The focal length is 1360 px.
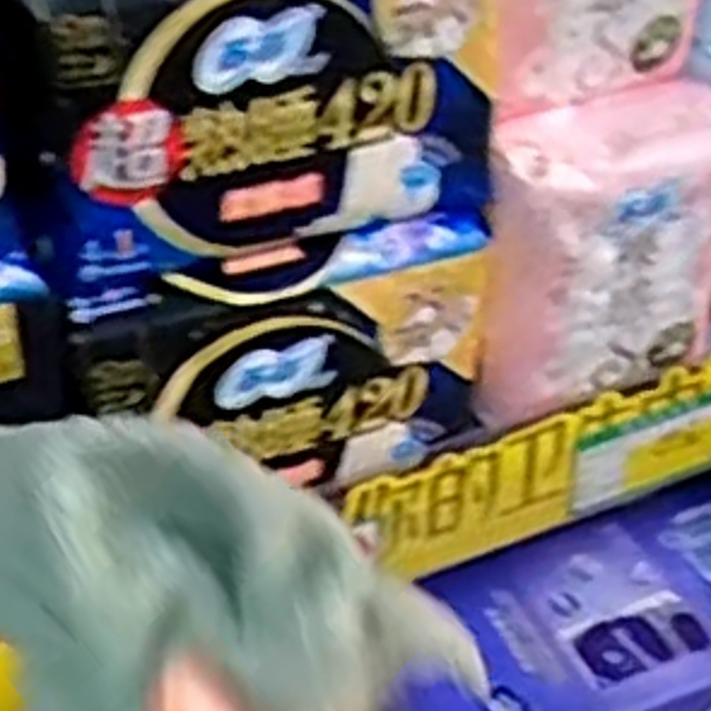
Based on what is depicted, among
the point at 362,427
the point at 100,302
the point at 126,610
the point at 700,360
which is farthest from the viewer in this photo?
the point at 700,360

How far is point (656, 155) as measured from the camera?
1.478 ft

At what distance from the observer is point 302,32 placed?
37.0 cm

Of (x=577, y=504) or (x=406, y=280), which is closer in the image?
(x=406, y=280)

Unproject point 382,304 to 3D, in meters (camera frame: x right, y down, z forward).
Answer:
(0.008, -0.016, 0.417)

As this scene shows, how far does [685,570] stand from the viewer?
2.026ft

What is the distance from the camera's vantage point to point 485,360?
1.563ft

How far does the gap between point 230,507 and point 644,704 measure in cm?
39.0

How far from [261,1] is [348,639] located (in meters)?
0.20

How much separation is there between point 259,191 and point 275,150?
0.046 feet

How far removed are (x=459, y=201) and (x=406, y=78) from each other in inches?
2.04

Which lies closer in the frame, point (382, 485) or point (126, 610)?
point (126, 610)

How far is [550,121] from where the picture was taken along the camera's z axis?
45.3 cm

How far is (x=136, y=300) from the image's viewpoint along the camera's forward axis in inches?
15.48

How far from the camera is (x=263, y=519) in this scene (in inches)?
8.73

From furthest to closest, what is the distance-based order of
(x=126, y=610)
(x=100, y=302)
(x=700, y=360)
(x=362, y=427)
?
(x=700, y=360)
(x=362, y=427)
(x=100, y=302)
(x=126, y=610)

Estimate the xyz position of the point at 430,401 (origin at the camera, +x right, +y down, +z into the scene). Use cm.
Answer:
(2.5, 1.5, 45.2)

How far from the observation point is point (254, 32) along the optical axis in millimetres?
364

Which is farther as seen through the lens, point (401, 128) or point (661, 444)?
point (661, 444)

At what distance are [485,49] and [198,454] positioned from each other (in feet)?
0.72

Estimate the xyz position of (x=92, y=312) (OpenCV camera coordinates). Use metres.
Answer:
(-0.075, -0.012, 0.389)

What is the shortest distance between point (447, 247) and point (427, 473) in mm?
82

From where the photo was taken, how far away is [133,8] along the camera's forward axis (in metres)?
0.35
